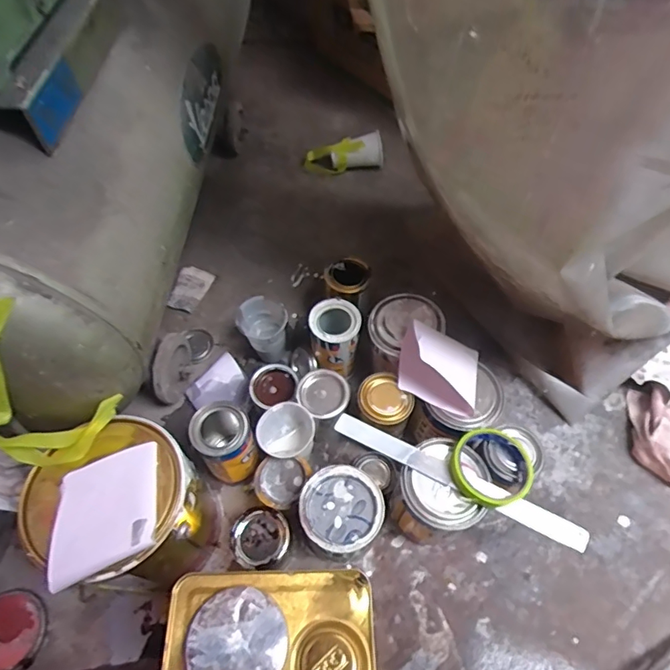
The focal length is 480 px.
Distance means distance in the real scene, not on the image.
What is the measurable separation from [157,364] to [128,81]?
37.2 centimetres

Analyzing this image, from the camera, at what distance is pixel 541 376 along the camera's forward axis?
0.773m

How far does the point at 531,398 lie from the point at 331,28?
3.288 feet

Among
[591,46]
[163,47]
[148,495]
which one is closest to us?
[591,46]

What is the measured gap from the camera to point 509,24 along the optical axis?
1.292 ft

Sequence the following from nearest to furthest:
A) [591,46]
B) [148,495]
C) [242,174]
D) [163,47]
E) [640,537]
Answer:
1. [591,46]
2. [148,495]
3. [163,47]
4. [640,537]
5. [242,174]

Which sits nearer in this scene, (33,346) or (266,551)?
(33,346)

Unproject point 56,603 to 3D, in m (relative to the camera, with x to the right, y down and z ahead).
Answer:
(-0.375, 0.362, 0.646)

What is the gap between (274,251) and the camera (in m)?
0.942

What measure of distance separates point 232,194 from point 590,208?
796mm

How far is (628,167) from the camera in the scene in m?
0.379

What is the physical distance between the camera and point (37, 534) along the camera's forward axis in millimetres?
484

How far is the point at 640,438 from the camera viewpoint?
2.408 ft

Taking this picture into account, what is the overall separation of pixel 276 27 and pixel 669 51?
1114mm

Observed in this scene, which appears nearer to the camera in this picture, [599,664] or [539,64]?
[539,64]

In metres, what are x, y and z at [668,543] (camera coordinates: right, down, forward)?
(0.465, 0.291, 0.668)

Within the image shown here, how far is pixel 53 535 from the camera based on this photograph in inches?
18.05

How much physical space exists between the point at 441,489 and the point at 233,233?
63.0 cm

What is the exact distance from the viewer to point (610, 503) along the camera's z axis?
0.702m

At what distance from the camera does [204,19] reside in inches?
28.06

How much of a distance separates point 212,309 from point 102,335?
1.460 feet

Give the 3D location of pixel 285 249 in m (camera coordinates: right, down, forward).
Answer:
(-0.097, -0.169, 0.948)

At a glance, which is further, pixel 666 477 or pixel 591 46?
pixel 666 477
